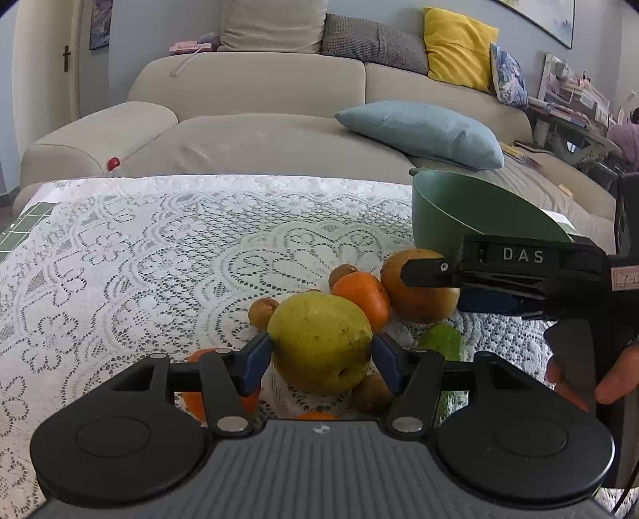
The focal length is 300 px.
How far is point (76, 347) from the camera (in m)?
0.173
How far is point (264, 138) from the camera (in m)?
0.646
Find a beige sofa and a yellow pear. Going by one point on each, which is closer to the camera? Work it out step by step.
Beige sofa: at (256, 104), depth ≈ 101.3 cm
Yellow pear: at (320, 343), depth ≈ 15.0 cm
Depths: 15.0 < 101.3
Answer: yellow pear
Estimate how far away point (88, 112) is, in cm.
161.1
